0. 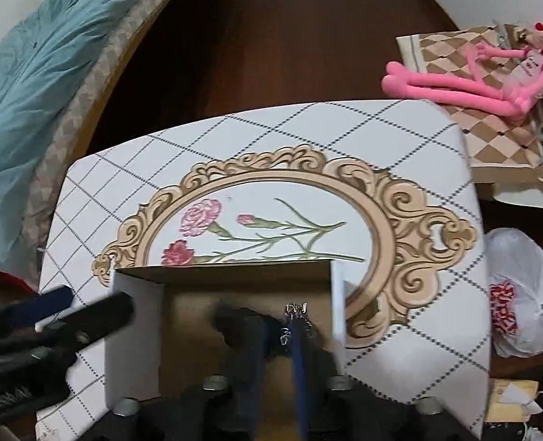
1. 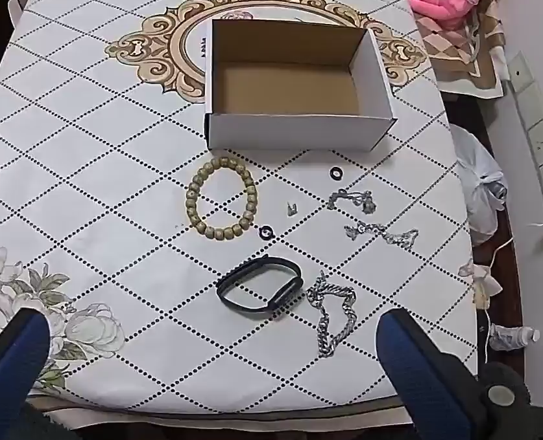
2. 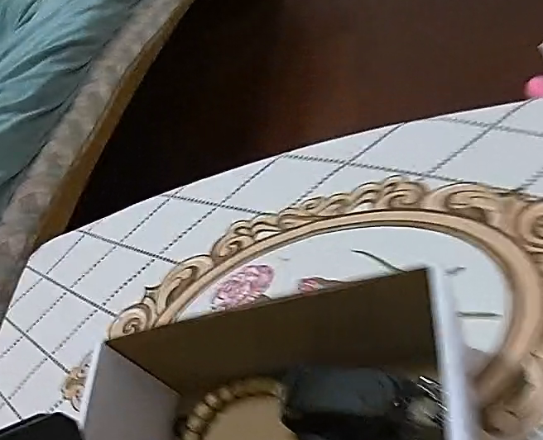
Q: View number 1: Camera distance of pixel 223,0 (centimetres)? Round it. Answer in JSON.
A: {"estimate_cm": 46}
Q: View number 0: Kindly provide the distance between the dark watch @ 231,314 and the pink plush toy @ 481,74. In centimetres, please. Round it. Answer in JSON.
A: {"estimate_cm": 73}
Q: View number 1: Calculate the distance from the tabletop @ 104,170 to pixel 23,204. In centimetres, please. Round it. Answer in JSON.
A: {"estimate_cm": 9}
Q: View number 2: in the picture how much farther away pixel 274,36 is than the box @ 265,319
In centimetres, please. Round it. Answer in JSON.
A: {"estimate_cm": 150}
